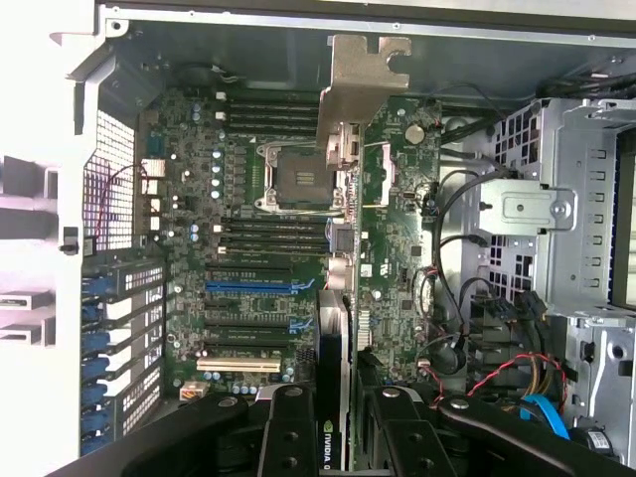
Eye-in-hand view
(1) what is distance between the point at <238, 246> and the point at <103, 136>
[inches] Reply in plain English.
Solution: Measured in 3D, the distance from the point at <238, 246> to the point at <103, 136> is 6.3 in.
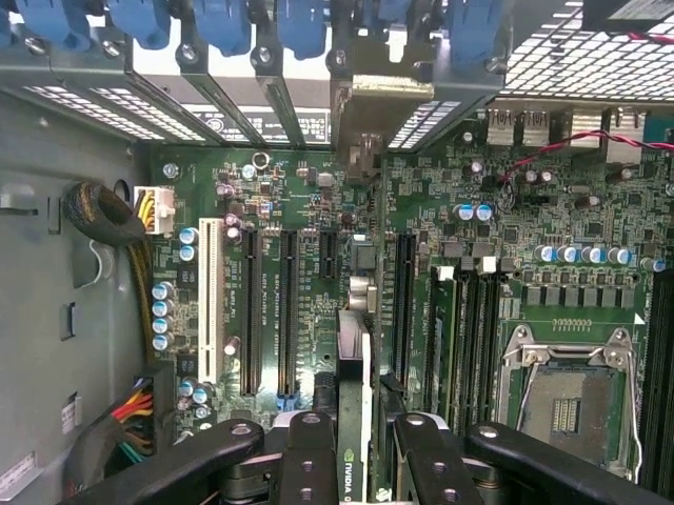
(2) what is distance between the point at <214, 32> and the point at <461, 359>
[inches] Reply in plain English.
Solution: Measured in 3D, the distance from the point at <214, 32> to the point at <461, 359> is 7.7 in.
